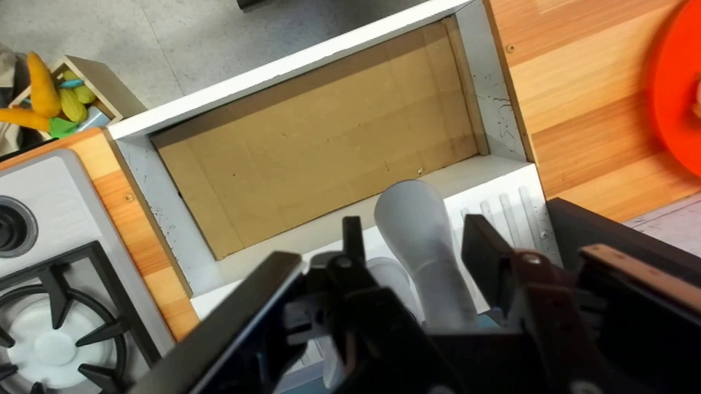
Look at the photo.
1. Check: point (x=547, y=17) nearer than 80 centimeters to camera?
yes
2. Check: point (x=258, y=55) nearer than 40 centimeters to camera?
no
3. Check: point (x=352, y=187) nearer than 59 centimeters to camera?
yes
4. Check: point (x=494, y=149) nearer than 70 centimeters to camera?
yes
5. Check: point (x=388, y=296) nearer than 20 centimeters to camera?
yes
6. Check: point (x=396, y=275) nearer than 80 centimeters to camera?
yes
